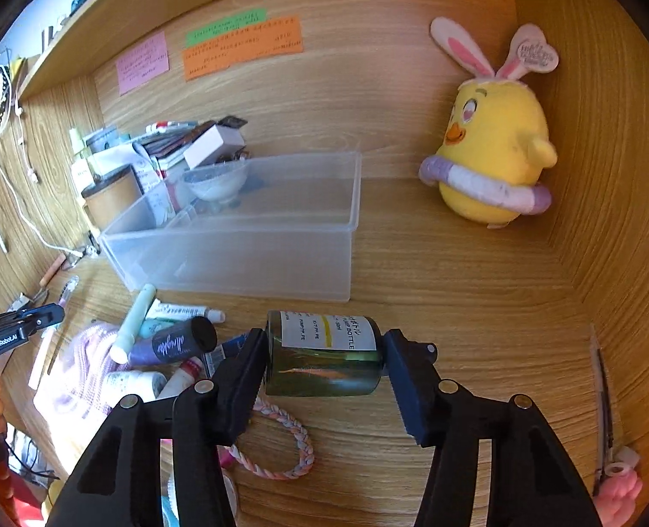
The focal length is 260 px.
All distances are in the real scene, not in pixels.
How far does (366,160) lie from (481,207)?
8.09 inches

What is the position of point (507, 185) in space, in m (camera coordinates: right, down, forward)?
(0.166, -0.072, 0.191)

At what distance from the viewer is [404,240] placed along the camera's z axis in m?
0.266

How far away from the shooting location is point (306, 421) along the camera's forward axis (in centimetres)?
13.8

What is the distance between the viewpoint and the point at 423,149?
1.159 ft

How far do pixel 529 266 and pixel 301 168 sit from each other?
0.278 meters

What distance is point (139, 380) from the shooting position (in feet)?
0.439

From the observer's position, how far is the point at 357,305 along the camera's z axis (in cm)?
20.7

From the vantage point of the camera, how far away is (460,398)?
6.3 centimetres

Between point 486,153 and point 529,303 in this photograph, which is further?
point 486,153

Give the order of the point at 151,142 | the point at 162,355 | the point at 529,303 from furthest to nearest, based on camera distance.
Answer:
the point at 151,142 > the point at 529,303 > the point at 162,355

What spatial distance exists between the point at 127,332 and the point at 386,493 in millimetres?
213

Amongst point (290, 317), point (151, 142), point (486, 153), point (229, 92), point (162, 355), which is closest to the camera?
point (290, 317)

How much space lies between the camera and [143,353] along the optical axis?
153 mm

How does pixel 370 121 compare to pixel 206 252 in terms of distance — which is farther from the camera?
pixel 370 121

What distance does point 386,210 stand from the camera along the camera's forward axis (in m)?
0.318

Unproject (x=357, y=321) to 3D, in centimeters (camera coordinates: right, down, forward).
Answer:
(1.4, 2.6, 11.5)

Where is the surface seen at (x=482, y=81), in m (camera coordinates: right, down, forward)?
(0.172, -0.200, 0.200)

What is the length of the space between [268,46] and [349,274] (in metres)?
0.353

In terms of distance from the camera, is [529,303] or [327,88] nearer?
[529,303]

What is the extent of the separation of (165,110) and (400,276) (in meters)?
0.483

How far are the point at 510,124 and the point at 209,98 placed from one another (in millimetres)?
427

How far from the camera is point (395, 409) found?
13.8cm
